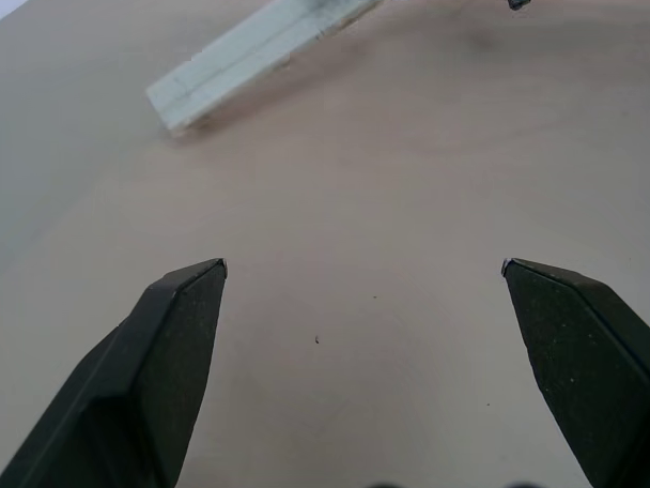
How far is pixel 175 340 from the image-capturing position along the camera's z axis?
0.071m

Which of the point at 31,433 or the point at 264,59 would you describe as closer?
the point at 31,433

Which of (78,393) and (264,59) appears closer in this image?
(78,393)

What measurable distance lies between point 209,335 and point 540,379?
7.1 centimetres

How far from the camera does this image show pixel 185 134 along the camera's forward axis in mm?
316

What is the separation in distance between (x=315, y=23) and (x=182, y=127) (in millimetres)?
121

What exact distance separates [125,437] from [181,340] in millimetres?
17

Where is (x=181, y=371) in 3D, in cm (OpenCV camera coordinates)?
(-2.5, 2.2, 7.3)

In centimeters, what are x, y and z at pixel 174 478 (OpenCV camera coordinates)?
(-2.5, 3.9, 7.0)

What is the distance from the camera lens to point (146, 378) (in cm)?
6.1

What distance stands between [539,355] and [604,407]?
0.069ft

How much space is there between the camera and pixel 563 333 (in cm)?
7.9

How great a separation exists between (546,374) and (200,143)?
27.8 cm

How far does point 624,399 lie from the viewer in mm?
63

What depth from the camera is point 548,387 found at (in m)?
0.084

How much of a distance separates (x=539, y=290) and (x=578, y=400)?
2.2 centimetres

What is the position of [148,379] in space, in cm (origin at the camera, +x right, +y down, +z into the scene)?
(-2.6, 2.0, 6.1)

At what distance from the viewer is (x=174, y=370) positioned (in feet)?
0.229

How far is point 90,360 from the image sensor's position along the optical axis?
0.206 ft

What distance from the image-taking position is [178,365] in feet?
0.233
